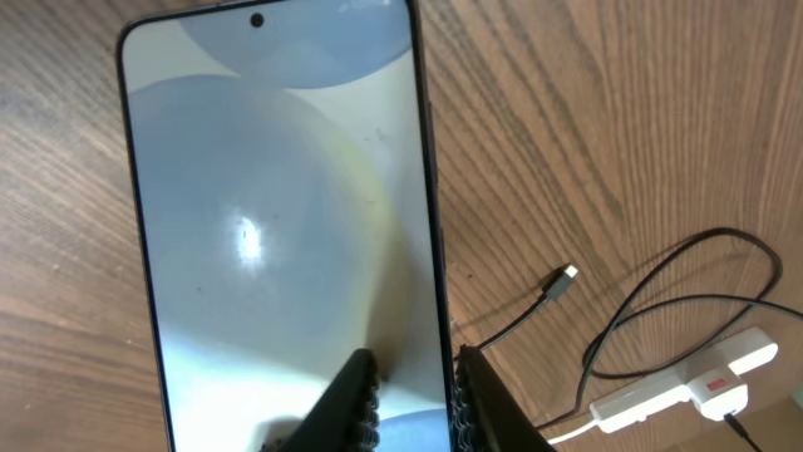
**Q: how far are the fingertips from the phone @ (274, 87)?**
Approximately 67mm.

